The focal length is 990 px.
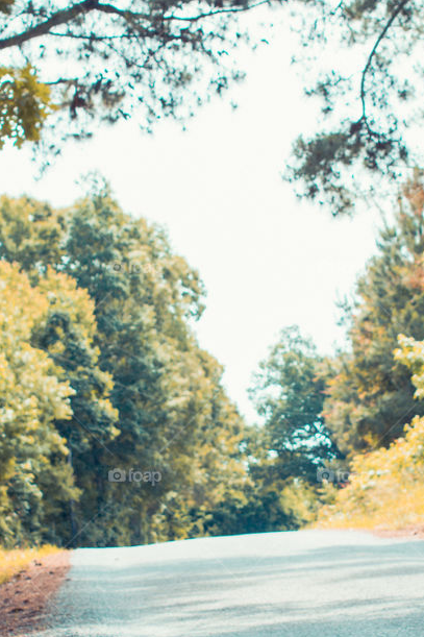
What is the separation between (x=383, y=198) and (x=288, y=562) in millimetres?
5465

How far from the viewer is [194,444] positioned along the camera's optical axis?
4651 cm

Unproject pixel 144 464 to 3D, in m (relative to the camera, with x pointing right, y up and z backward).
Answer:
(-2.85, -6.15, -41.32)

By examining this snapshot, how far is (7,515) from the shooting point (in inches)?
1022

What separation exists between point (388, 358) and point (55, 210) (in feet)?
59.6

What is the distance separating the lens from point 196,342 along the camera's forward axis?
56.6 m

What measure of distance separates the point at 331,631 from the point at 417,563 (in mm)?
4332

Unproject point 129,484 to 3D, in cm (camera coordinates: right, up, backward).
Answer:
(-357, -720, -4255)

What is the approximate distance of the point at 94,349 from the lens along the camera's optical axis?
126 ft

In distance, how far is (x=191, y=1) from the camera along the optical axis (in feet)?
40.1

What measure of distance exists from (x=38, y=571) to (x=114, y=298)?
29.7 metres

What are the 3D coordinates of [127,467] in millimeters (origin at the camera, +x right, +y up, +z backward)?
(-3503, -6194, -40755)

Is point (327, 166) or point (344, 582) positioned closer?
point (344, 582)

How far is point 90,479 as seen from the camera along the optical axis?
40.9 meters

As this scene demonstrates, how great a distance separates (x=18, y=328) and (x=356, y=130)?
18.4 meters

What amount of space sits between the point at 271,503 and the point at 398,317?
27.1 m

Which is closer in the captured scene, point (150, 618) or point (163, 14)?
point (150, 618)

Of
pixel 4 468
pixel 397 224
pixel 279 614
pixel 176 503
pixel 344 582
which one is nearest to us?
pixel 279 614

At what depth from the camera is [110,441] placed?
131 feet

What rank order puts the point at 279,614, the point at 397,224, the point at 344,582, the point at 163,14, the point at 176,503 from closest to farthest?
1. the point at 279,614
2. the point at 344,582
3. the point at 163,14
4. the point at 397,224
5. the point at 176,503

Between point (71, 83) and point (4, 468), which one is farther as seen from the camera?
point (4, 468)

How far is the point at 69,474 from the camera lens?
35804 millimetres

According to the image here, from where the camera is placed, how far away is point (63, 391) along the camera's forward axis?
3029 cm
